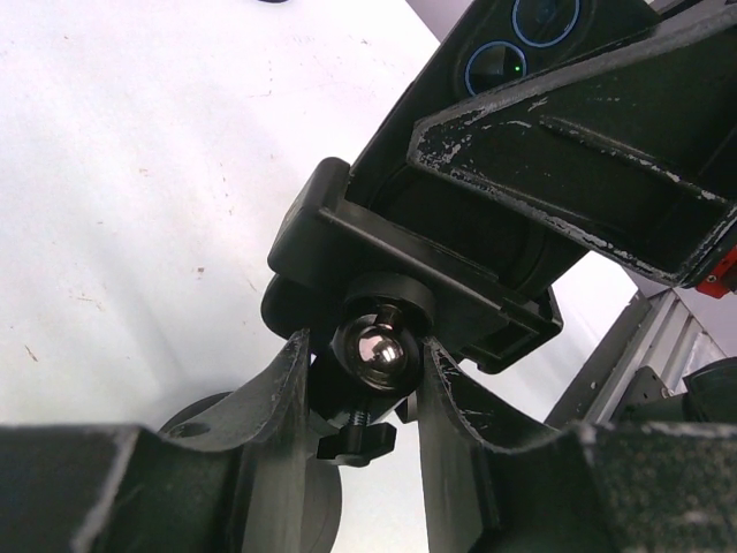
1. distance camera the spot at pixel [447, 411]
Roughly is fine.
3 in
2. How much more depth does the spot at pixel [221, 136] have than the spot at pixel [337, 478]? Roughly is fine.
13 in
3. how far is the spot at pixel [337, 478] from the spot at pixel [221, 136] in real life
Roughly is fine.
15 in
